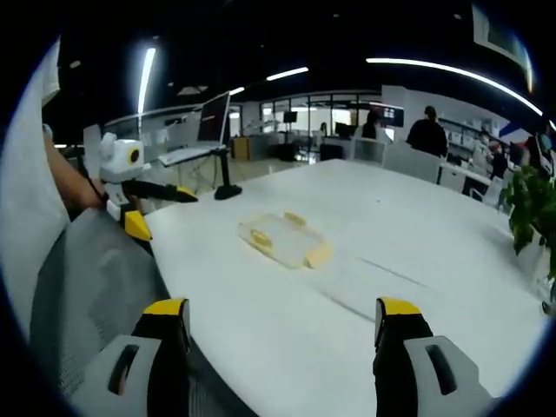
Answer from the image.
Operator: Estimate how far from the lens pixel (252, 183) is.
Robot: approx. 71.0 cm
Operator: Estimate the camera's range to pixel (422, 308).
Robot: approx. 18.3 cm
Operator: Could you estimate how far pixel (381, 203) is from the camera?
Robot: approx. 51.3 cm
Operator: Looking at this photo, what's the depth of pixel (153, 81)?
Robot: approx. 288.4 cm
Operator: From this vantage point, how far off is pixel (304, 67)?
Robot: approx. 375.1 cm
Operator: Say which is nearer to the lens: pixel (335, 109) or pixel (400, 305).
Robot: pixel (400, 305)
